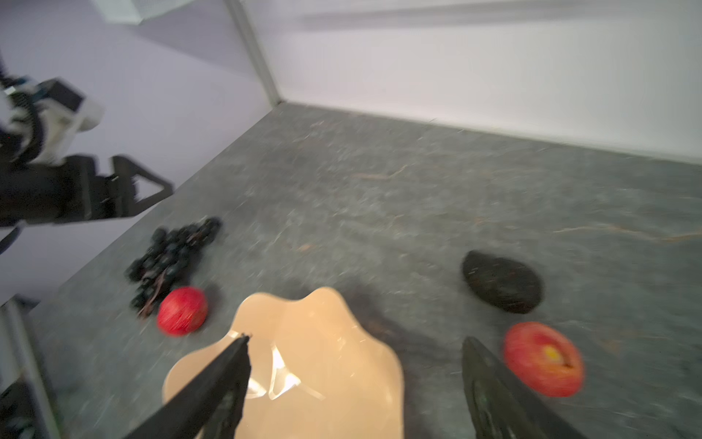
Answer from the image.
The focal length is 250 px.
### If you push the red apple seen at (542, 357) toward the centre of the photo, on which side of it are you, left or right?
right

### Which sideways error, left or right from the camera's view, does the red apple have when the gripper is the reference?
right

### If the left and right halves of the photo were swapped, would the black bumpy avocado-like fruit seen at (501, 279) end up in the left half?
yes

